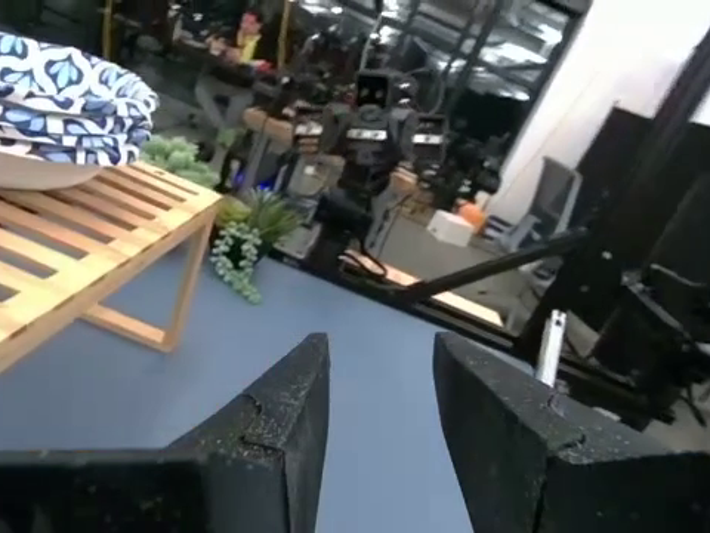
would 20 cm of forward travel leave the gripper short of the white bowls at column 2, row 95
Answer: no
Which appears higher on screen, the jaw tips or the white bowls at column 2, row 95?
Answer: the white bowls at column 2, row 95
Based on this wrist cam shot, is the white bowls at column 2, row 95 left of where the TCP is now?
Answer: yes
